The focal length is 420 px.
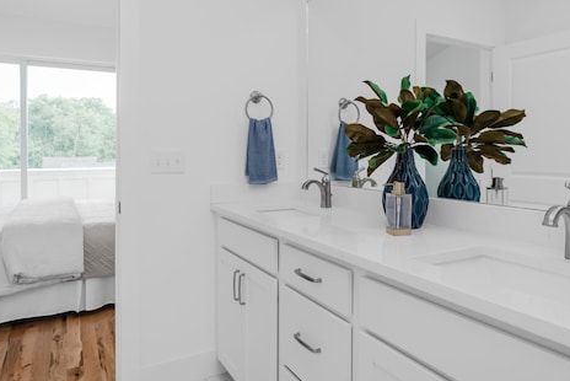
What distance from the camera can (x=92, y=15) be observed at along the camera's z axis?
4.51 meters

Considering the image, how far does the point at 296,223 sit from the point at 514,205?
2.42 ft

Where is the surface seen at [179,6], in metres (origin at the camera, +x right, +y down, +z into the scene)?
(-0.50, -0.88, 1.99)

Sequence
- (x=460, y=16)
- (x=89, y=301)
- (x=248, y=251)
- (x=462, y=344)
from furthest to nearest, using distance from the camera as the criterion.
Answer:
(x=89, y=301)
(x=248, y=251)
(x=460, y=16)
(x=462, y=344)

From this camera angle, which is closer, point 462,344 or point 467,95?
point 462,344

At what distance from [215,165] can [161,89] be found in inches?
17.5

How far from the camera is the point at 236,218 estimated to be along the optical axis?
6.02ft

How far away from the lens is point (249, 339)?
1.76 m

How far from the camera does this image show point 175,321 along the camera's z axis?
6.88 feet

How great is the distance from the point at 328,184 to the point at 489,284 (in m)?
1.26

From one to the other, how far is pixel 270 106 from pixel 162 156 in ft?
2.06

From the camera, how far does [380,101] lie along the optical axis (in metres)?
1.47

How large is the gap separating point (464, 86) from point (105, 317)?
9.04 feet

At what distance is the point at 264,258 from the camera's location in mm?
1611

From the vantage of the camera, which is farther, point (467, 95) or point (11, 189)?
point (11, 189)

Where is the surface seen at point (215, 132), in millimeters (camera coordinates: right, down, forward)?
(-346, -294, 2121)

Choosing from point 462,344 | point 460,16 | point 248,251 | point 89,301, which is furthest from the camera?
point 89,301

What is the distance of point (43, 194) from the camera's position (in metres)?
5.01

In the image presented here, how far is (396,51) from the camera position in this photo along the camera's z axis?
1765 millimetres

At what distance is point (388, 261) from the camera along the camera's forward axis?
102cm

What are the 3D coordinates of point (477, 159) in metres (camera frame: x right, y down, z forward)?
(0.64, -0.11, 1.40)

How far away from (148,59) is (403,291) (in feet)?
5.11

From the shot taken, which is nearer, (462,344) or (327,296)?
(462,344)
